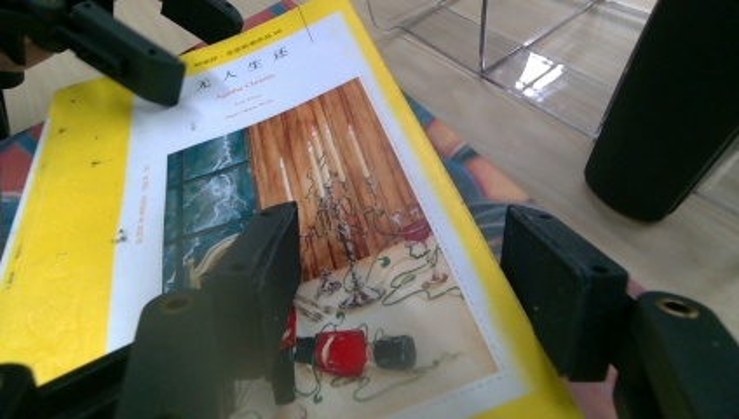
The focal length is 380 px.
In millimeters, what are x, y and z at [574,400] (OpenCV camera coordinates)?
(38, 35, 69)

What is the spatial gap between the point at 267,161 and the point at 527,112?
158mm

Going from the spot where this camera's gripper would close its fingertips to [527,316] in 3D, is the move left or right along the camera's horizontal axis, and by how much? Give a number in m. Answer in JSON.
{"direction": "right", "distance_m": 0.023}

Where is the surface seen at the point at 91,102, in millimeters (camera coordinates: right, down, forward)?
(-125, -48, 169)

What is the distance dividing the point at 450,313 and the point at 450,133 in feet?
0.250

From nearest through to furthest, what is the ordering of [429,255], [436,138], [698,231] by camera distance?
[429,255], [436,138], [698,231]

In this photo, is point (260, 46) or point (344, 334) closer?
point (344, 334)

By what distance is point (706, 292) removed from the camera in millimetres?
146

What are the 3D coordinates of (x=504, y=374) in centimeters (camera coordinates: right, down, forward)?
(2.6, 3.1, 7.1)

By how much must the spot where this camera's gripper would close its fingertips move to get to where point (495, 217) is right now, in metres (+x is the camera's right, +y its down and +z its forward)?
(0.029, -0.004, 0.001)

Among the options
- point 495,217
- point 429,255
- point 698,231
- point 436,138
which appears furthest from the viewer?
point 698,231

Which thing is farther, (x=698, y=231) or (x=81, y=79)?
(x=81, y=79)

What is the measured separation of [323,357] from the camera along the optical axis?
8.0cm

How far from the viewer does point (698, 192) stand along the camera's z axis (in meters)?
0.169

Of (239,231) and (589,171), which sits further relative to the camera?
(589,171)

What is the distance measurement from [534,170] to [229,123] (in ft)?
0.473

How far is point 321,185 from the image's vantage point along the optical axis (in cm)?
10.4

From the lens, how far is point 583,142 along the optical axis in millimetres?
195

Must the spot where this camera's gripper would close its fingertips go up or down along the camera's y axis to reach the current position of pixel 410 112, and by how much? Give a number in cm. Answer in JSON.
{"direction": "up", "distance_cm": 3.5}

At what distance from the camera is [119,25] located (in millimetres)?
139

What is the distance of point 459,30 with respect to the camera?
0.873ft

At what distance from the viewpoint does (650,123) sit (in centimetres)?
13.4

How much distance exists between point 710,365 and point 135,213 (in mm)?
136

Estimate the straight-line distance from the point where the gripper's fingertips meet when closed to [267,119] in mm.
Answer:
62

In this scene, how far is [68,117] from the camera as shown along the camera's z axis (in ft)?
0.544

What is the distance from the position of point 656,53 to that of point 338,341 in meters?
0.134

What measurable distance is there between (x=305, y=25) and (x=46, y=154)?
0.119 meters
